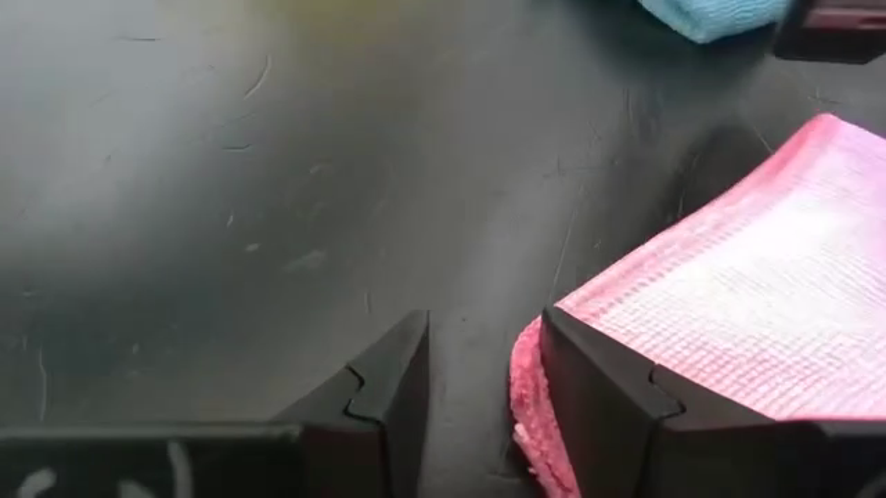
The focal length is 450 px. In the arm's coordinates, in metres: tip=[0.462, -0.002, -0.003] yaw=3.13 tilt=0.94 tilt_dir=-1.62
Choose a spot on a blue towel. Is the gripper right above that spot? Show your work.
Blue towel: pixel (706, 20)
Going straight down, the gripper lands at: (488, 331)
Offset right in the picture: about 0.087 m
Offset up in the picture: about 0.121 m
Picture right, in the arm's axes = (cos(yaw), sin(yaw)) = (cos(3.13), sin(3.13)) = (-1.000, 0.012)
Picture up, in the arm's axes = (-sin(yaw), cos(yaw)) = (-0.012, -1.000)
Move = offset right * picture right + offset up * picture up = 0.087 * (-1.000, 0.012) + 0.121 * (-0.012, -1.000) = (-0.088, -0.120) m
Goal = tip + move = (0.462, -0.002) + (-0.088, -0.120) = (0.374, -0.122) m
Length of the move = sqrt((-0.088)^2 + (-0.120)^2) = 0.149 m
Lined up (within 0.02 m)? 0.149 >= 0.02, so no
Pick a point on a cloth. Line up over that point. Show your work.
Cloth: pixel (745, 298)
Going straight down, the gripper lands at: (488, 331)
Offset right in the picture: about 0.064 m
Offset up in the picture: about 0.008 m
Picture right, in the arm's axes = (cos(yaw), sin(yaw)) = (cos(3.13), sin(3.13)) = (-1.000, 0.012)
Picture up, in the arm's axes = (-sin(yaw), cos(yaw)) = (-0.012, -1.000)
Move = offset right * picture right + offset up * picture up = 0.064 * (-1.000, 0.012) + 0.008 * (-0.012, -1.000) = (-0.064, -0.007) m
Goal = tip + move = (0.462, -0.002) + (-0.064, -0.007) = (0.398, -0.009) m
Length of the move = sqrt((-0.064)^2 + (-0.007)^2) = 0.064 m
Lined up before the move (within 0.02 m)? 0.064 >= 0.02, so no
